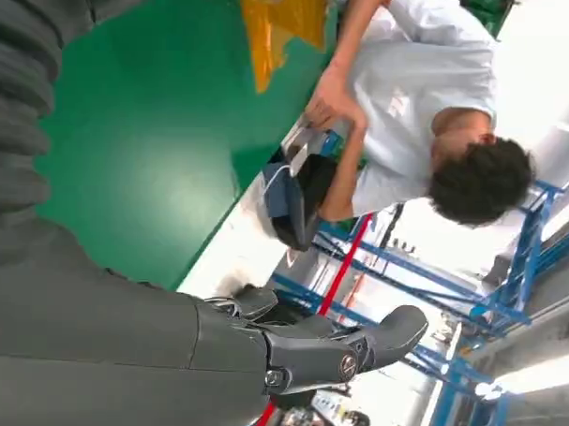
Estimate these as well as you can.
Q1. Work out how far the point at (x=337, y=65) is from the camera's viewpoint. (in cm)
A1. 98.8

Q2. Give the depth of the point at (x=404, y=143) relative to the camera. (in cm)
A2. 112.9

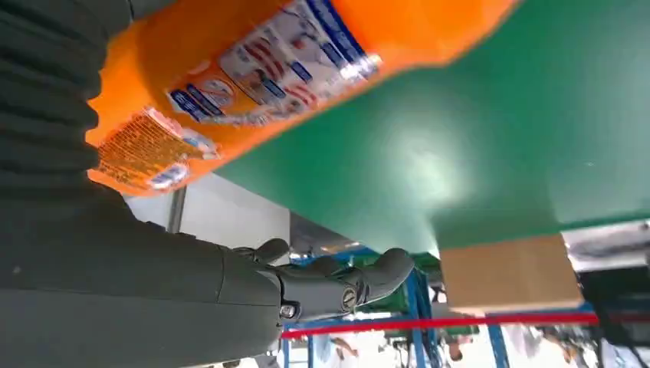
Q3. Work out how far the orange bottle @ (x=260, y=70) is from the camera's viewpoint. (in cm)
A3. 13.6

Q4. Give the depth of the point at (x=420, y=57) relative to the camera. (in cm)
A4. 12.8

